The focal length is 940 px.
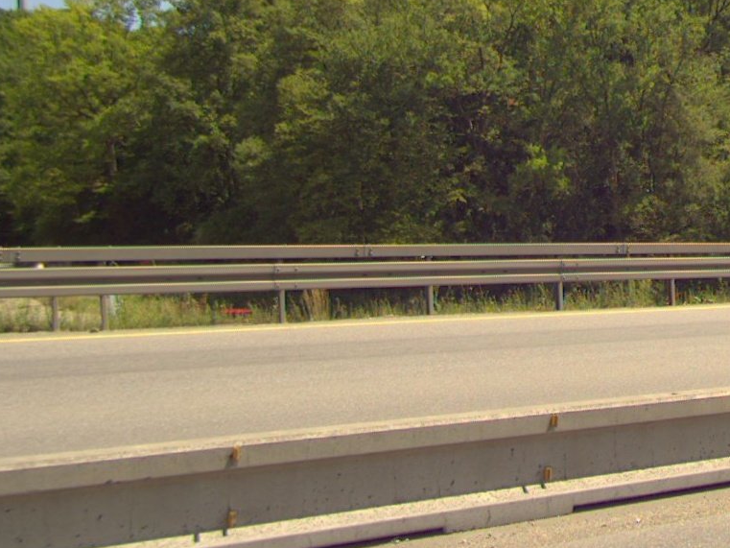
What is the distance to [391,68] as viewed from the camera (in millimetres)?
66670

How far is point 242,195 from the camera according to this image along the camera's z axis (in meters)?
68.2

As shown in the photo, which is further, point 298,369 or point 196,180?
point 196,180

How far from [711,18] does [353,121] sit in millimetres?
29865

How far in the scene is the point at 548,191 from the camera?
219 feet

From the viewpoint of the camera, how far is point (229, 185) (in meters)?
81.1

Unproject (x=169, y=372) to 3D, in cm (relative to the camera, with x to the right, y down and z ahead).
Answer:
(-156, 77, 848)

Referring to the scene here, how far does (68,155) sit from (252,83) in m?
22.6

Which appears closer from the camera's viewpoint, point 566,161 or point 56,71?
point 566,161

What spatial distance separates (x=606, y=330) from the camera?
410 inches

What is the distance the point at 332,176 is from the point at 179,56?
1018 inches

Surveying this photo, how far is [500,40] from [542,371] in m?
64.7

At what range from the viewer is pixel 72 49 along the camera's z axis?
277ft

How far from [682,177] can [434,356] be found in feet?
170

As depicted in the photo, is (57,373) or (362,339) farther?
(362,339)

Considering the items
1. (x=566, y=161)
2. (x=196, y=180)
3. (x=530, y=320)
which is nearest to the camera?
(x=530, y=320)

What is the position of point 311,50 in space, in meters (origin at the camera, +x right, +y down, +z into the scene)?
(-3.79, -15.86, 71.60)

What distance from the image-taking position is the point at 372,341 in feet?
32.2

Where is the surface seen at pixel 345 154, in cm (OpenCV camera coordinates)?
(-110, -725, 6137)

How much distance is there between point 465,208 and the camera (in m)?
65.3

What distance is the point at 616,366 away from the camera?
8.28m

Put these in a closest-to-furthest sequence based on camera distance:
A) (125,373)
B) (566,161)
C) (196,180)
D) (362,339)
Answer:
1. (125,373)
2. (362,339)
3. (566,161)
4. (196,180)

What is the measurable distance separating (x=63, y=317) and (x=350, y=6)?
5895cm
